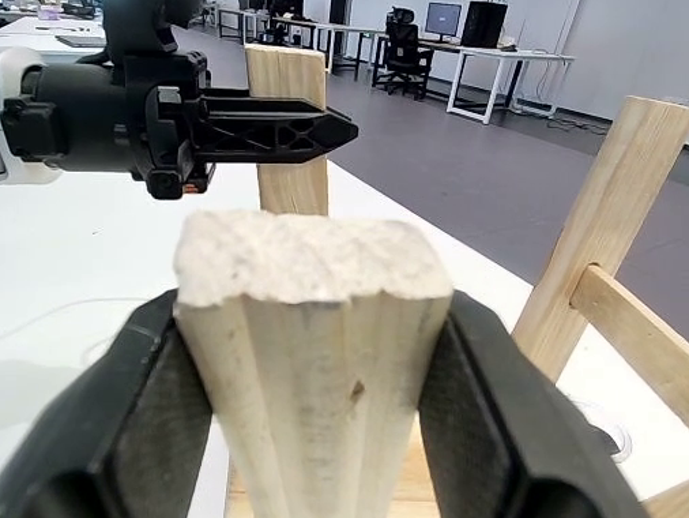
[request] Looking at this photo, what's the depth of the spot at pixel (x=332, y=513)? Roughly is fine.
[reply] About 101 mm.
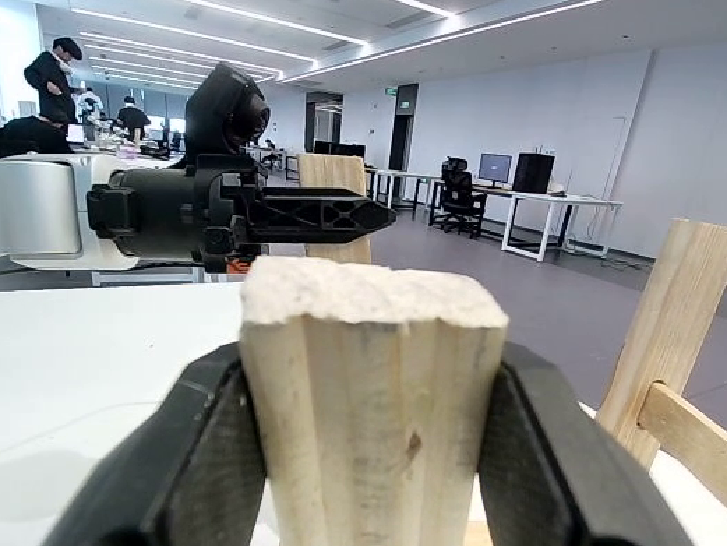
[request] Looking at this photo, what's the depth of the spot at pixel (x=85, y=173)? Roughly is fine.
[reply] About 232 mm.
